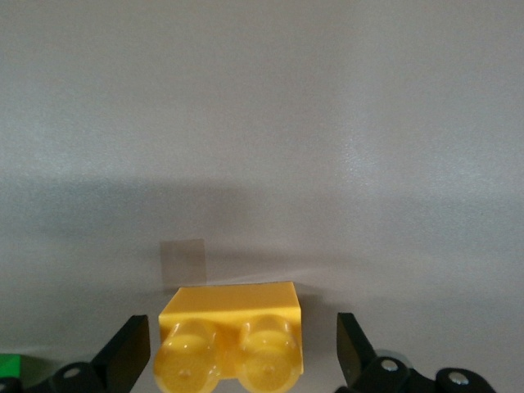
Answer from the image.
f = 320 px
Operator: For a person standing where the camera is and facing the same way, which hand, left or right, is nearer to the green brick at (13, 370)?
Robot: left
Operator: If someone looks at this photo as it is, which side, left or right, should they search for the green brick at (13, 370)?
Robot: left
